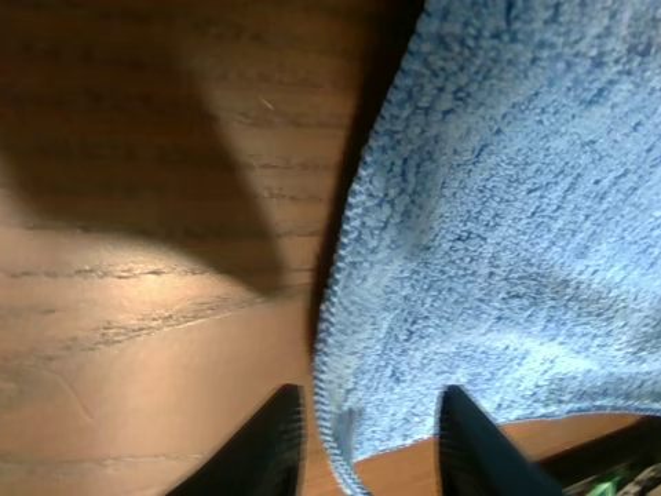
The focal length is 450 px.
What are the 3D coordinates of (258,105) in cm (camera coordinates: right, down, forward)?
(-1.2, -2.4, 7.6)

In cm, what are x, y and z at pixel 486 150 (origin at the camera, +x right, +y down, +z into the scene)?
(3.4, -2.1, 9.5)

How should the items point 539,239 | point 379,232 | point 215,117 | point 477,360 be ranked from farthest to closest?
point 477,360
point 539,239
point 379,232
point 215,117

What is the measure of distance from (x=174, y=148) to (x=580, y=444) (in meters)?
0.343

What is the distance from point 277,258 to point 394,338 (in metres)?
0.049

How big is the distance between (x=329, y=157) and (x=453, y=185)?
3.0cm

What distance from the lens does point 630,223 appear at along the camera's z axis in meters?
0.130

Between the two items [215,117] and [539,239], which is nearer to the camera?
[215,117]

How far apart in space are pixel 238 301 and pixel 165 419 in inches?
1.80

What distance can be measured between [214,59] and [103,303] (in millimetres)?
53

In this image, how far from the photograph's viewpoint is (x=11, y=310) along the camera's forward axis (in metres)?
0.086

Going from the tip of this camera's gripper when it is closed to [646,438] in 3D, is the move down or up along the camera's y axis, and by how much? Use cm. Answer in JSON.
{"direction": "down", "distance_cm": 11.0}

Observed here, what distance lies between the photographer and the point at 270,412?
3.12 inches

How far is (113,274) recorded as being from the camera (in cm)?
8.8

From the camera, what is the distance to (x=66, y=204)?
3.01 inches

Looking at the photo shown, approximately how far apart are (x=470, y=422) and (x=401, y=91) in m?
0.058

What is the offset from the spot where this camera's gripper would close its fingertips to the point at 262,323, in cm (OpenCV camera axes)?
(-2.3, -1.6, 1.6)

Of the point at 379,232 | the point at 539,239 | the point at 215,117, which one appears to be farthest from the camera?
the point at 539,239

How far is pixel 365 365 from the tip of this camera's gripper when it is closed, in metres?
0.037

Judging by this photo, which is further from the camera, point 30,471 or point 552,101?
point 30,471

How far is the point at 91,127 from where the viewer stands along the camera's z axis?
0.070 meters

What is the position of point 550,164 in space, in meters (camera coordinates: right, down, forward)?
(0.053, -0.020, 0.104)

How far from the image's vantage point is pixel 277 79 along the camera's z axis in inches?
2.90

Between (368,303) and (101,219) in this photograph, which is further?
(368,303)

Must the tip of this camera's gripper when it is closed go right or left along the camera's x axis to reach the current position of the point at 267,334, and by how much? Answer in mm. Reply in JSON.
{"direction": "left", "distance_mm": 22}

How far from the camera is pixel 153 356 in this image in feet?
0.347

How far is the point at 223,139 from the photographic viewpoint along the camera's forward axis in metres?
0.078
